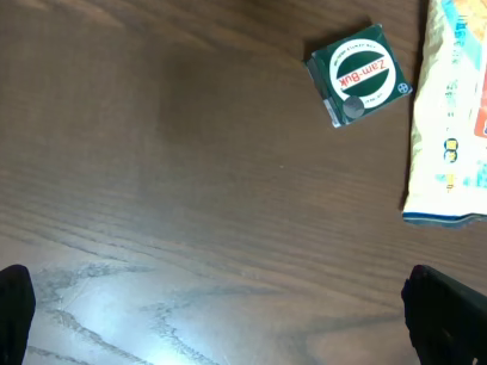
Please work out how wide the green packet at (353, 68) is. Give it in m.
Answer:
About 0.065 meters
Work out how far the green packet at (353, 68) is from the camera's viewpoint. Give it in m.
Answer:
About 0.306 meters
